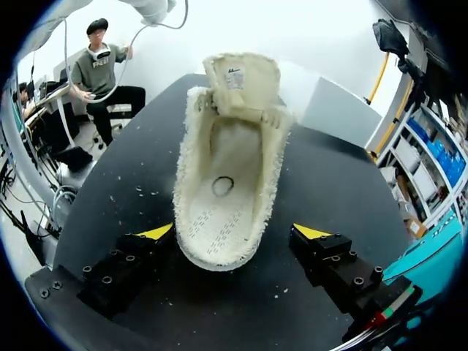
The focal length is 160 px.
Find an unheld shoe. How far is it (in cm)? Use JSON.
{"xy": [230, 146], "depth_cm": 21.5}
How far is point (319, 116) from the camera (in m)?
0.335
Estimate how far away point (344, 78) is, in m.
1.083
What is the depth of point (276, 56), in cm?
108.2
